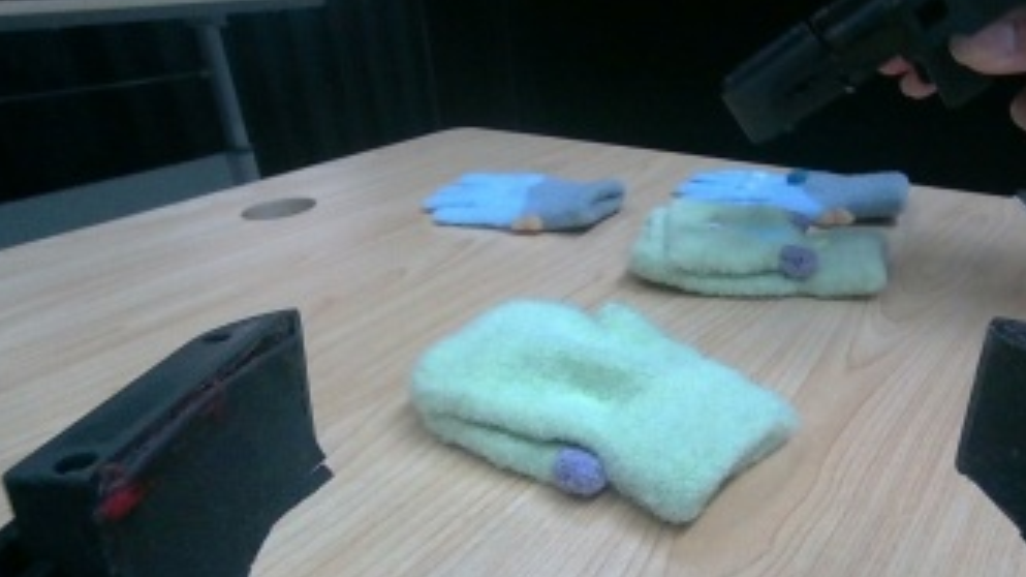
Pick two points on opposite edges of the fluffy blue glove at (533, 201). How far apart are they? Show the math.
Physical span ≈ 12.9 cm
Edges: (426, 201), (621, 201)
Span in pixels = 621 − 426 = 195 px
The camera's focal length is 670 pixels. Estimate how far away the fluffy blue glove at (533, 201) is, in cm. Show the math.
Distance from the camera = focal length × physical span ÷ span in pixels = 670 × 12.9 ÷ 195 = 44.3 cm
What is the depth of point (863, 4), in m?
0.25
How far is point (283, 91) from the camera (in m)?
1.86
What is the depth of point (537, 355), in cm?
22.2
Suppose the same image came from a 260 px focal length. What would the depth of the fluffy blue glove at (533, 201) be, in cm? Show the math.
Distance from the camera = focal length × physical span ÷ span in pixels = 260 × 12.9 ÷ 195 = 17.2 cm
